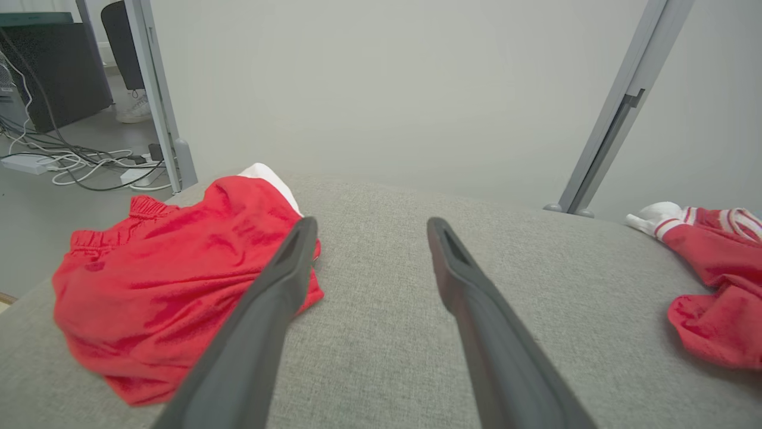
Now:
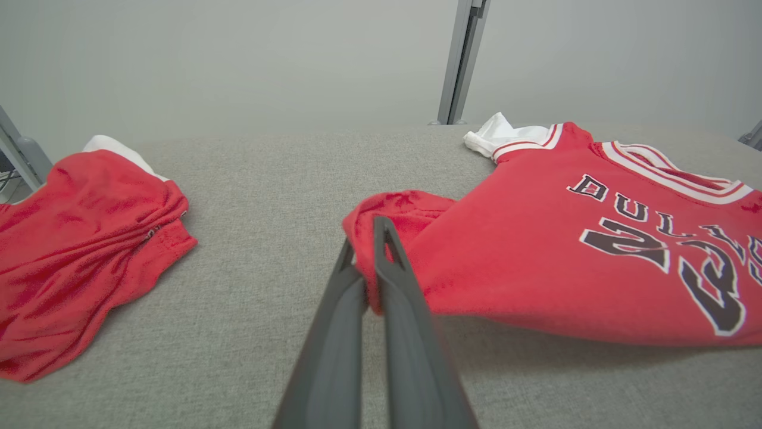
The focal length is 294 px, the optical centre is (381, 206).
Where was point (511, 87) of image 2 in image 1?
[655, 185]
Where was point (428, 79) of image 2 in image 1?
[558, 159]
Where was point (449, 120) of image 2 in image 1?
[571, 207]
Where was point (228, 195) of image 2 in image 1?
[355, 247]
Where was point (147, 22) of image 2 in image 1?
[308, 68]
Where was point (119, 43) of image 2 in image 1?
[280, 80]
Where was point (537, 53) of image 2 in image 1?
[695, 154]
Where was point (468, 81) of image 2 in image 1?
[603, 170]
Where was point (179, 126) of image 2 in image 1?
[304, 158]
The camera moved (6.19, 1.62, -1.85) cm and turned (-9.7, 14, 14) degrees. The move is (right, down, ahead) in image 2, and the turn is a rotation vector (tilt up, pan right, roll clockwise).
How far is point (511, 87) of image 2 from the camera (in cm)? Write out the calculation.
In image 1: (655, 185)
Lens distortion: too large to triangulate
Estimated depth: about 70.5 cm
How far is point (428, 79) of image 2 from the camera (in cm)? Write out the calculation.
In image 1: (558, 159)
Lens distortion: small
With the camera's turn undone = (558, 159) rotated by (9.7, -14, -14) degrees = (457, 82)
Parallax in x = 457 - 428 = 29 px
Pixels from centre = 457 - 381 = 76 px
Depth = (focal length * move right - pixels from centre * move ahead) / parallax = (294 * 6.19 - 76 * (-1.85)) / 29 = (1819.86 - (-140.6)) / 29 = 1960.46 / 29 = 67.6 cm
